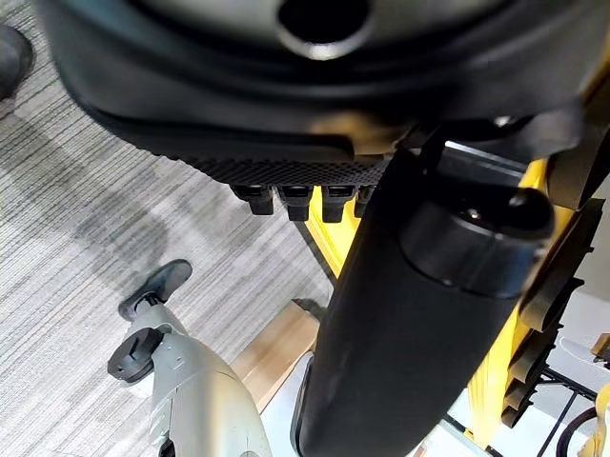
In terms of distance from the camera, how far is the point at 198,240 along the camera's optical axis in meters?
0.686

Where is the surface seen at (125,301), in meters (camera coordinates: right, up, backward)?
(-0.428, -0.135, -0.641)

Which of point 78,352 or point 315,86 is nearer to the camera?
point 315,86

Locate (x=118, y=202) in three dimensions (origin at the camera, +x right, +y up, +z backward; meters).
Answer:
(-0.393, 0.075, -0.569)

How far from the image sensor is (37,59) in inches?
17.30

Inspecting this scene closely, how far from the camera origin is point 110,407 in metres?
0.713

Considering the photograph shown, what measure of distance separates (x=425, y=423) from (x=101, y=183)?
2.171 feet

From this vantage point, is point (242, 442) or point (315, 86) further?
point (242, 442)

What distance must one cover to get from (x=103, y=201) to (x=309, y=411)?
64.2 cm

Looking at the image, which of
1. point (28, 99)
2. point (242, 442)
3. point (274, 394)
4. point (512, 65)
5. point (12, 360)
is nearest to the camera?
point (512, 65)

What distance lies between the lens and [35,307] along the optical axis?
0.554 meters

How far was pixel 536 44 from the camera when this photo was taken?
0.040 meters

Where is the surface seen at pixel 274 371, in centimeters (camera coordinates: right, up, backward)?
(-12.5, -36.7, -80.7)

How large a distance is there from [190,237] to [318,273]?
47.1 centimetres

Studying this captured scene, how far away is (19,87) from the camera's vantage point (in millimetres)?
438

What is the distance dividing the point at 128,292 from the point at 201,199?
0.259 metres

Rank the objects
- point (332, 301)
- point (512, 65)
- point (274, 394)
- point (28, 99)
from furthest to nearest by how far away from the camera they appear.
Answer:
point (274, 394), point (28, 99), point (332, 301), point (512, 65)

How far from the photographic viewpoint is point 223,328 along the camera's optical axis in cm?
83.4

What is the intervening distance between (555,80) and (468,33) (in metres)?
0.017

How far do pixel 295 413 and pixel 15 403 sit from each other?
852mm

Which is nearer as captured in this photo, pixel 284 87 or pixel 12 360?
pixel 284 87

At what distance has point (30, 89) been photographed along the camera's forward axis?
448 millimetres

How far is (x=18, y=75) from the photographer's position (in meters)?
0.428
